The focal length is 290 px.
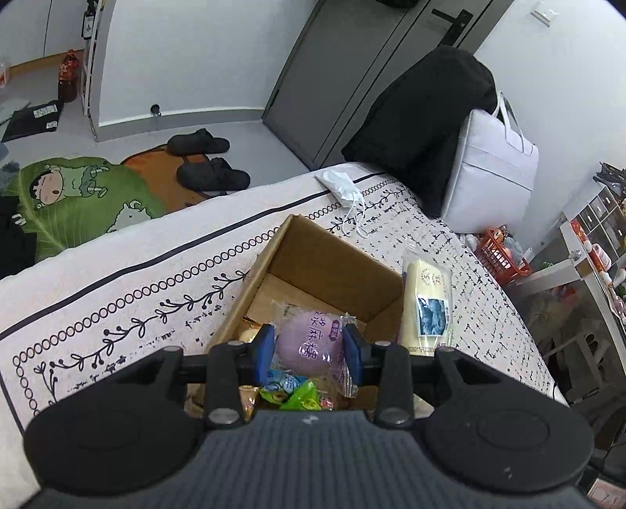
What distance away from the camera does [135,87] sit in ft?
2.78

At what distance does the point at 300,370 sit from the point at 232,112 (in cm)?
147.8

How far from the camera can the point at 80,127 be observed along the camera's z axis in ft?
2.88

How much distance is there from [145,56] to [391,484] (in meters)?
1.26

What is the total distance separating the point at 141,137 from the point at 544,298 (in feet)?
5.38

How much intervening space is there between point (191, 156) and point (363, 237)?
2.987 feet

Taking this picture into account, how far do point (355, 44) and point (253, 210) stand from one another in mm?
1087

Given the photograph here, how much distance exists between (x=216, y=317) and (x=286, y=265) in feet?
0.31

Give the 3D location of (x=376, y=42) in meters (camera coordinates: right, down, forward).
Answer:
(0.278, -0.901, 0.925)

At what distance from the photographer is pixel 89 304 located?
8.81 inches

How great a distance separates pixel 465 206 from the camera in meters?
0.56

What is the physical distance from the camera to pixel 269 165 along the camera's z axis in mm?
1265

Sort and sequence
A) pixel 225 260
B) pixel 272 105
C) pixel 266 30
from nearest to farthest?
1. pixel 225 260
2. pixel 266 30
3. pixel 272 105

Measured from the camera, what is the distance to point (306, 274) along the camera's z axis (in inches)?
12.61

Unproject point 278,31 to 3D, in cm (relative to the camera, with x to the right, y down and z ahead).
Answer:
(-14.3, -107.0, 104.3)

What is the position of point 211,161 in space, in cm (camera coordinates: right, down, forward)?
(-36.9, -37.5, 101.2)

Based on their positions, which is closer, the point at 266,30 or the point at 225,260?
the point at 225,260

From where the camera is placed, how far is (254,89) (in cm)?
128.5

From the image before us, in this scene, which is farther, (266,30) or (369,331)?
(266,30)

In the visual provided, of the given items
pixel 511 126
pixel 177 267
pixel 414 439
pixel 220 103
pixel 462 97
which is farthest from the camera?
pixel 220 103

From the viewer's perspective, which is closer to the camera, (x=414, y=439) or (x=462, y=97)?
(x=414, y=439)

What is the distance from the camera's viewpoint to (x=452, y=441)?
0.05m

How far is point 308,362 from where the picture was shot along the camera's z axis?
5.20 inches
